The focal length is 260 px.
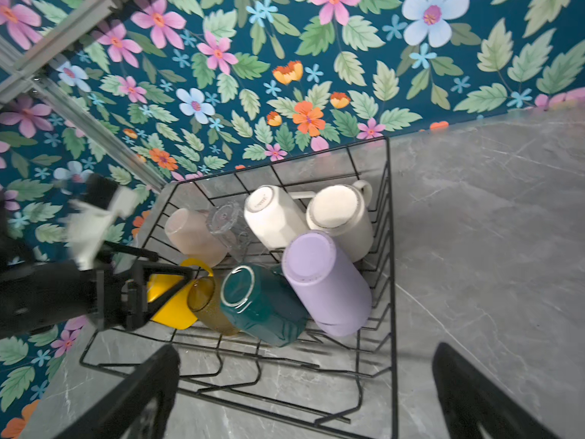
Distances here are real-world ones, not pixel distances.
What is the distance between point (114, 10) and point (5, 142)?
1.376 ft

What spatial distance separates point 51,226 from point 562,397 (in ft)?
3.15

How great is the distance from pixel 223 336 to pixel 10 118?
684 mm

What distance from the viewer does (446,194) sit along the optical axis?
0.40 meters

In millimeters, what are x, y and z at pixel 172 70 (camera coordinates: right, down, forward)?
(-248, -289, 525)

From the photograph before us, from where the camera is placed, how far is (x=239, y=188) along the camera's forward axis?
0.66 metres

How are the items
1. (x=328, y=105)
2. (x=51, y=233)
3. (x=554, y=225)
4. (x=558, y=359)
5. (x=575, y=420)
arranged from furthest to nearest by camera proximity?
(x=51, y=233), (x=328, y=105), (x=554, y=225), (x=558, y=359), (x=575, y=420)

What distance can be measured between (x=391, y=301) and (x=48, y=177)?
83.1 cm

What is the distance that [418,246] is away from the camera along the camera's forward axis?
1.242 ft

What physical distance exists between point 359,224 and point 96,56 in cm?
63.9

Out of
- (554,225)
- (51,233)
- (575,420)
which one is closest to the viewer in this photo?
(575,420)

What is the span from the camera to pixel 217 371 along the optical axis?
41.8cm

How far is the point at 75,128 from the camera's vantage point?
697 millimetres

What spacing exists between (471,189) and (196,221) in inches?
17.85

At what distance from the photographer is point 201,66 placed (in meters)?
0.50

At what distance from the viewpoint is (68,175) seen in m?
0.68

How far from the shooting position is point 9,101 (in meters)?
0.59

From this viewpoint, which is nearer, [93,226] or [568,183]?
[93,226]

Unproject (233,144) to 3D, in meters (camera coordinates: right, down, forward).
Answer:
(-0.148, -0.180, 0.650)

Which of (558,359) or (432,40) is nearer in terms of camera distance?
(558,359)

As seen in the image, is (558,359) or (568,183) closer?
(558,359)

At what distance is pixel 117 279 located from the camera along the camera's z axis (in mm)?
284

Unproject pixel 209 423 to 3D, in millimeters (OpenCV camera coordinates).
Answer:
(-120, 276, 381)
